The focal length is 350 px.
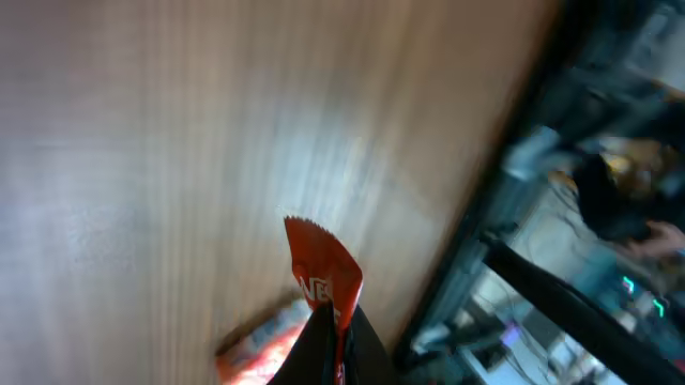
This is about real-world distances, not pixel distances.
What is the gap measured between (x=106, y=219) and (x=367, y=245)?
153 millimetres

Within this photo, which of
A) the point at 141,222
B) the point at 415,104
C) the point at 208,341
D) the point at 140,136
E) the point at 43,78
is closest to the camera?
the point at 43,78

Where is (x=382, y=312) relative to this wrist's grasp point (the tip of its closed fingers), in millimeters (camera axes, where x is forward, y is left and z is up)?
(210, -38, -72)

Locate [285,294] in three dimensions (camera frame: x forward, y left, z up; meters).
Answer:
(0.230, 0.036, -0.069)

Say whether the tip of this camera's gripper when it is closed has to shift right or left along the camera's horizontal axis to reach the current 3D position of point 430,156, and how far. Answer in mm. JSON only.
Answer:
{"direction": "right", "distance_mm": 58}

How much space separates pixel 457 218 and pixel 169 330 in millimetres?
214

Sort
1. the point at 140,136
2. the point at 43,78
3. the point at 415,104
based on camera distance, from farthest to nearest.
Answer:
the point at 415,104
the point at 140,136
the point at 43,78

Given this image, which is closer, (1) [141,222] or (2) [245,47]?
(2) [245,47]

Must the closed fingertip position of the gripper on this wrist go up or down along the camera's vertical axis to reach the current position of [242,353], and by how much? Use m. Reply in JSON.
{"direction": "down", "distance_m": 0.071}

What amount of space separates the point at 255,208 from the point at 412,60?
10.9 cm

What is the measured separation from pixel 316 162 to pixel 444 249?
16.4cm

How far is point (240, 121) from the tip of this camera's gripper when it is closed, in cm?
9.5

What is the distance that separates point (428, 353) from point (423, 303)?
0.076 m

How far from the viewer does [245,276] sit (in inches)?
8.02

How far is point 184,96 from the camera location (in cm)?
13.4

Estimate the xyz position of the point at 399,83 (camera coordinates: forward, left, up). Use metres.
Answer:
(0.176, -0.031, 0.055)

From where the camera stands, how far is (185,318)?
0.201 meters

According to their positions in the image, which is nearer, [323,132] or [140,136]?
[140,136]

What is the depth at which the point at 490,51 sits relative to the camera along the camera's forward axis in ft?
0.627

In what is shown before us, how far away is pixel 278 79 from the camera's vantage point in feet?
0.484

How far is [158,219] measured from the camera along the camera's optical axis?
0.159 meters

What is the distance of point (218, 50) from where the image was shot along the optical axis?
131 millimetres

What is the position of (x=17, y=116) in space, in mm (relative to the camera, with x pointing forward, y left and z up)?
(114, 107, 25)

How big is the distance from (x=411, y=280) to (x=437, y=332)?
0.306 feet

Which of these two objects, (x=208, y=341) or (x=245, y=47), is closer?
(x=245, y=47)

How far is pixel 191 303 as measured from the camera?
196 mm

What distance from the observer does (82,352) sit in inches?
7.15
